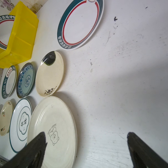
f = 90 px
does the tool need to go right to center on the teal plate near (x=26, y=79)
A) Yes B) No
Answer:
B
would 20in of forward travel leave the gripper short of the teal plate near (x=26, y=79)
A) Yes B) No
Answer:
B
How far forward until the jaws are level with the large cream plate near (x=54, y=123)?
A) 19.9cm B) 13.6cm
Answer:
B
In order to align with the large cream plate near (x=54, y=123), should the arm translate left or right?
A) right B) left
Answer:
B
